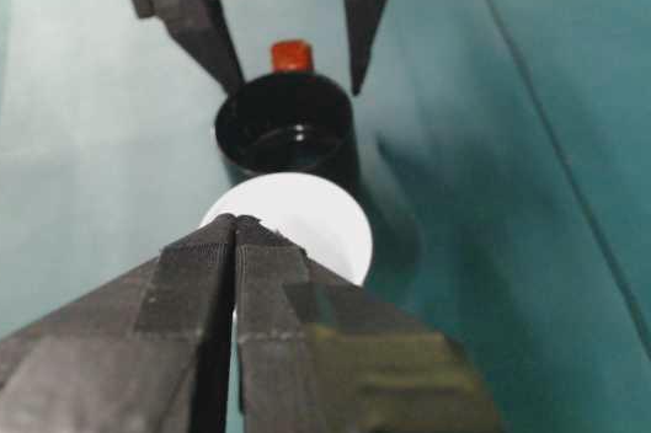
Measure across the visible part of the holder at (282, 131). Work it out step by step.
True size ≈ 7.1 cm
Edge pixels: (218, 112), (354, 135)
Apparent size = √((354 − 218)² + (135 − 112)²) = 138 px
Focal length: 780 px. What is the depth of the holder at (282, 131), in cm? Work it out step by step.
Depth = focal length × true size / apparent size = 780 × 7.1 / 138 = 40.1 cm
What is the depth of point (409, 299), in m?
0.39
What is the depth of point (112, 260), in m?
0.43
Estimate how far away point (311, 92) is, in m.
0.41
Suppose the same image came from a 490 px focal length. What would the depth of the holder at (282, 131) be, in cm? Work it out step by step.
Depth = focal length × true size / apparent size = 490 × 7.1 / 138 = 25.2 cm
